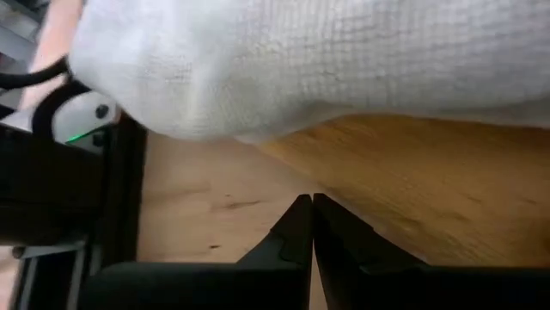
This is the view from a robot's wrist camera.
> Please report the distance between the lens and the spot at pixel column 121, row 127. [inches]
About 6.5 inches.
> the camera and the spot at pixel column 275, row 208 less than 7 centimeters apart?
Nope.
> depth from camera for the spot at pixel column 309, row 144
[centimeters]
About 12.4 centimeters.
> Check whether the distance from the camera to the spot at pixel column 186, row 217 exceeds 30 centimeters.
Nope.
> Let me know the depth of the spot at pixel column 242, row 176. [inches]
About 5.5 inches.
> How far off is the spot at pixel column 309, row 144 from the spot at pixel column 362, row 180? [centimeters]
About 2.8 centimeters.
